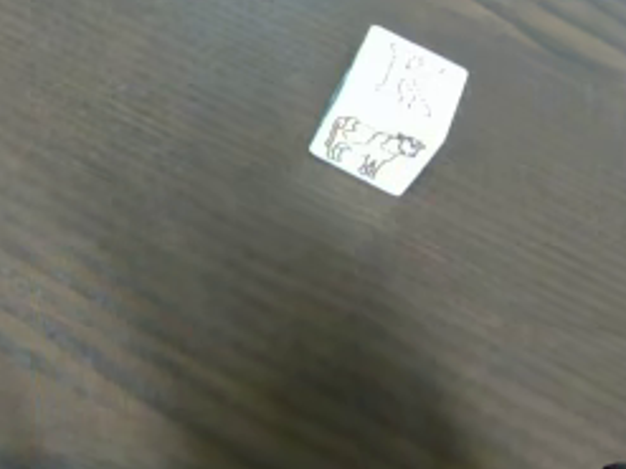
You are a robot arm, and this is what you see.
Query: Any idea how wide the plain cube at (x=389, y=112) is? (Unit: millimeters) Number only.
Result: 32
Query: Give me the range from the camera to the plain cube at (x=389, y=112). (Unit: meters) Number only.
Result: 0.219
